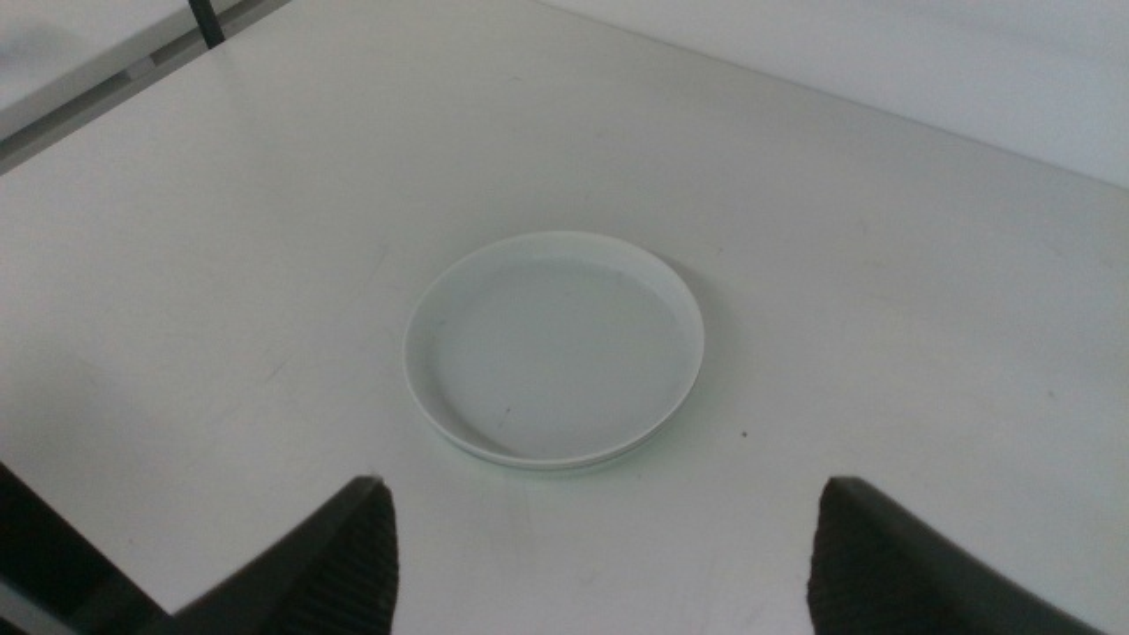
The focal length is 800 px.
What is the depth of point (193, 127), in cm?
69.8
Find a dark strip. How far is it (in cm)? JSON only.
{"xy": [110, 80], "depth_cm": 79.4}
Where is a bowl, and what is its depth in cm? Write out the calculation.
Location: (556, 344)
Opposite edges: (403, 351), (702, 351)
Apparent span = 702 − 403 = 299 px
Real span ≈ 18.8 cm
Depth = focal length × real span / apparent span = 800 × 18.8 / 299 = 50.3 cm
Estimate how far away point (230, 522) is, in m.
0.458
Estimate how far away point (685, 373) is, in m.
0.493
